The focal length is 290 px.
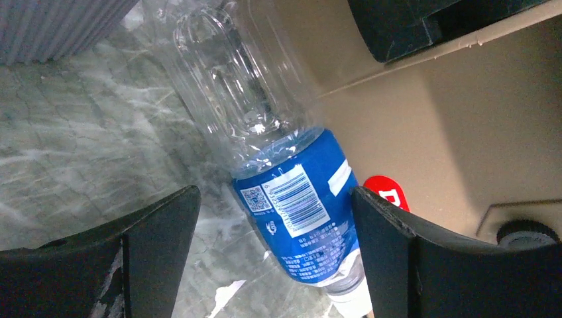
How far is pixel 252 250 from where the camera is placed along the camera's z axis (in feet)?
0.578

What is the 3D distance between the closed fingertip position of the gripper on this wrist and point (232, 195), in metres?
0.036

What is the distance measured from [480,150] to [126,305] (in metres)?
0.150

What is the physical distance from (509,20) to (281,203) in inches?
4.08

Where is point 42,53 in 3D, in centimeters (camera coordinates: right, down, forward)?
(-9.6, -4.1, 11.3)

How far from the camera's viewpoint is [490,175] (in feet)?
0.432

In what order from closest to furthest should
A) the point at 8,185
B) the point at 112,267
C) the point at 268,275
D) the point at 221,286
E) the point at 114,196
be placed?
1. the point at 112,267
2. the point at 8,185
3. the point at 114,196
4. the point at 221,286
5. the point at 268,275

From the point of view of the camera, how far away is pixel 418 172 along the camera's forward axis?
0.154 m

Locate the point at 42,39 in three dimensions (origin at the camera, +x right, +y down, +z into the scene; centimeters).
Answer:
(-8.9, -4.3, 10.4)

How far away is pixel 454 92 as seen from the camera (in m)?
0.125

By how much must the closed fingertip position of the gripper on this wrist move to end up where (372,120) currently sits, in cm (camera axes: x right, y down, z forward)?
(5.3, -3.9, 0.7)

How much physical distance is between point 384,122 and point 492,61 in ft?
0.177

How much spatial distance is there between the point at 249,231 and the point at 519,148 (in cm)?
14.3

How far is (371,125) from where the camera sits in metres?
0.158

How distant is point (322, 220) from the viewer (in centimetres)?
13.1

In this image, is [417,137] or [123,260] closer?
[123,260]

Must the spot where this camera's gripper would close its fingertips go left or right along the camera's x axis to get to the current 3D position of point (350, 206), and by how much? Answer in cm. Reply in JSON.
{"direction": "right", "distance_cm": 3.8}

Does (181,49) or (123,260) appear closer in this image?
(123,260)

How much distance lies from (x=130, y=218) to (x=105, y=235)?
16mm

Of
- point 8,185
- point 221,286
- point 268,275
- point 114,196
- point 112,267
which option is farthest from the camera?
point 268,275

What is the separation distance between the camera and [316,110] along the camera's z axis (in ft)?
0.576

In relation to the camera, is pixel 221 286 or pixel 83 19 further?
pixel 221 286

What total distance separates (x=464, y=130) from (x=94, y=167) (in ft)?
0.540

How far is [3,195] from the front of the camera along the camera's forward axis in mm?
101

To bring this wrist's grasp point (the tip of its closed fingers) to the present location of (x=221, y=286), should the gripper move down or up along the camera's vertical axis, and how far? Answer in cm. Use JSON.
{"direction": "down", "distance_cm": 5.2}

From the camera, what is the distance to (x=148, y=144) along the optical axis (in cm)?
14.1

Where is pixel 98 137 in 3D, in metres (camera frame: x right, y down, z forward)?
(-0.083, -0.009, 0.126)
